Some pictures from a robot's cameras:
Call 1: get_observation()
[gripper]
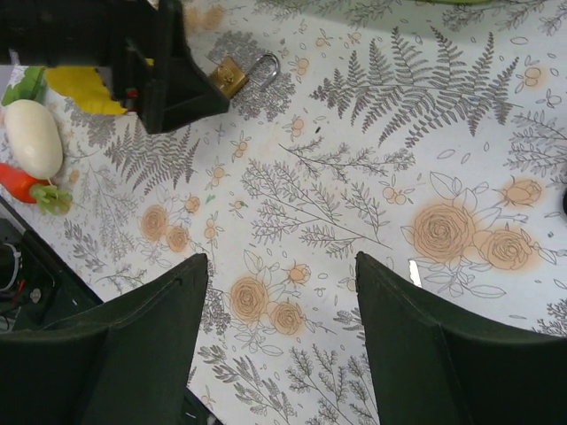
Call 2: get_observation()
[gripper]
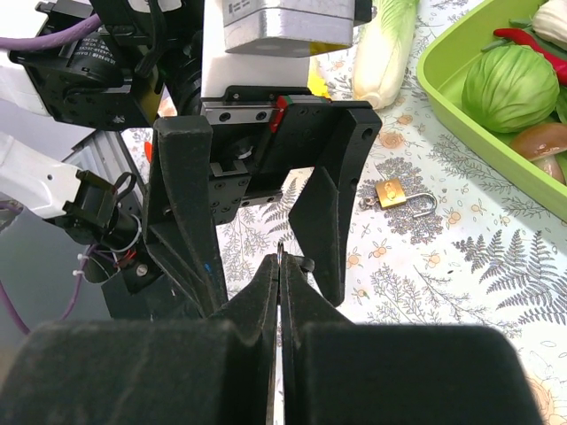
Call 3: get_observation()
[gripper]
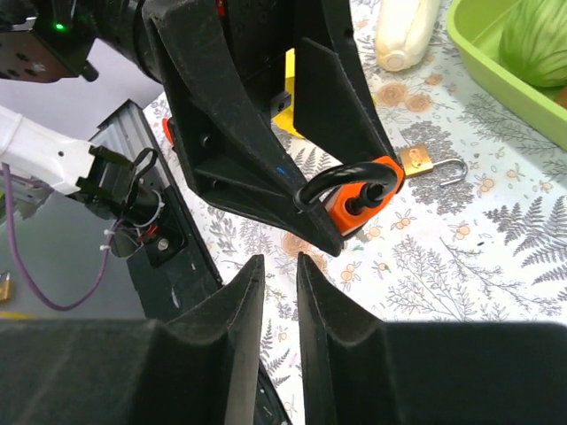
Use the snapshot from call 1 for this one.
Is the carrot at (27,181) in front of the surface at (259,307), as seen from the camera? no
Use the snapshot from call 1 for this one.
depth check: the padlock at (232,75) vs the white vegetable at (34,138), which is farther Probably the white vegetable.
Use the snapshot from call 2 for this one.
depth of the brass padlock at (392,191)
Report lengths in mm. That's 444 mm.
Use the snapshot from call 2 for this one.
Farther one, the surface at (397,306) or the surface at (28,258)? Looks like the surface at (28,258).
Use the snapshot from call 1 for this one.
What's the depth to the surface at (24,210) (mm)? 514 mm from the camera.
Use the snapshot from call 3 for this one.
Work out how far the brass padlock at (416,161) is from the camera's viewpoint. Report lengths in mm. Estimated at 406 mm.
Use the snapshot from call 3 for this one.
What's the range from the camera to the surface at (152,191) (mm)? I'd say 557 mm.
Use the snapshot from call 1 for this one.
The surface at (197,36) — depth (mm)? 395 mm, roughly.
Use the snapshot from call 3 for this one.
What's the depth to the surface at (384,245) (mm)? Its depth is about 398 mm.
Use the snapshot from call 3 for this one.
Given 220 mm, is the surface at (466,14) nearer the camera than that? no
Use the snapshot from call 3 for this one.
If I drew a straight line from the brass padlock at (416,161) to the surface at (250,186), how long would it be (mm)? My estimate is 304 mm.
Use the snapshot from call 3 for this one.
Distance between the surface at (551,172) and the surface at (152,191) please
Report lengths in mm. I'd say 526 mm.
